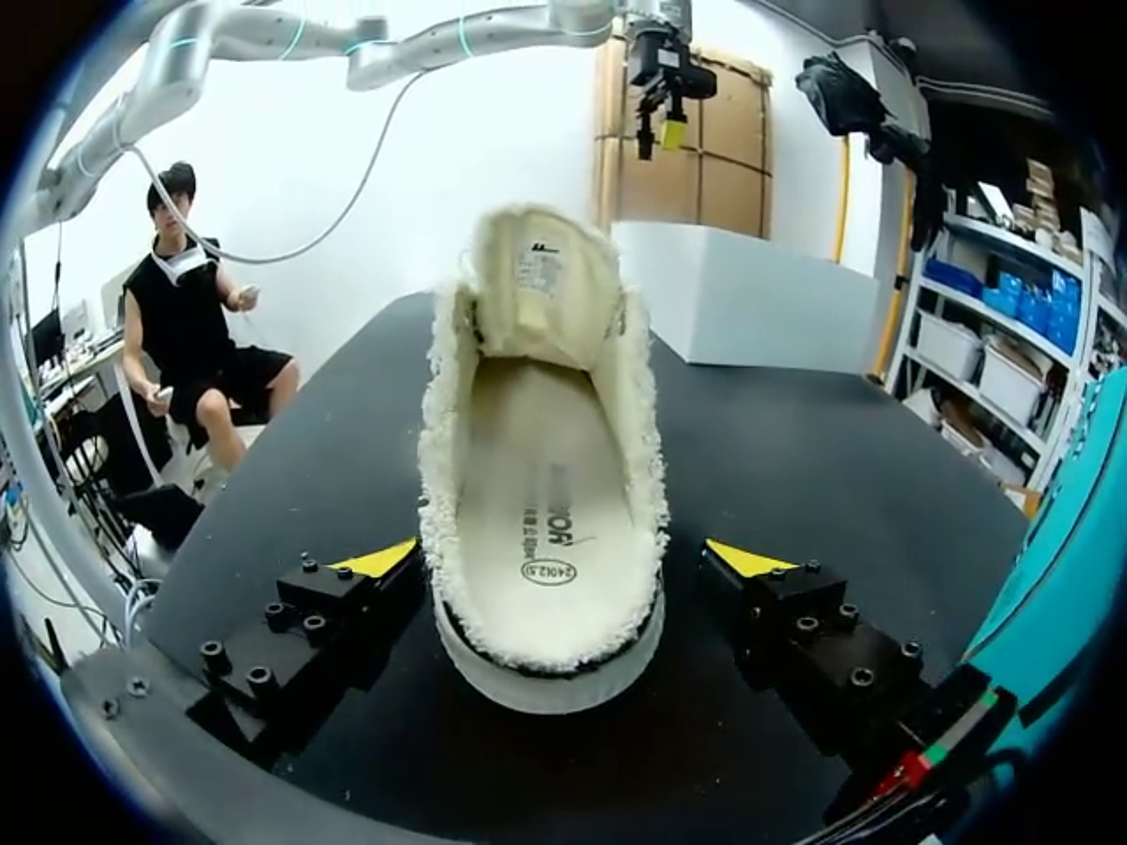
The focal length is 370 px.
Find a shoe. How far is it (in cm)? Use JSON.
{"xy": [546, 511], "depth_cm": 13.4}
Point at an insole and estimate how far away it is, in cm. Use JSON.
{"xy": [557, 580], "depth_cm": 10.6}
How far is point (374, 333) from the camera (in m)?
0.425
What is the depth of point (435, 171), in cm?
119.7
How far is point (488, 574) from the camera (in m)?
0.105
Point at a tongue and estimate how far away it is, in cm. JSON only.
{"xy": [550, 286], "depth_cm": 18.4}
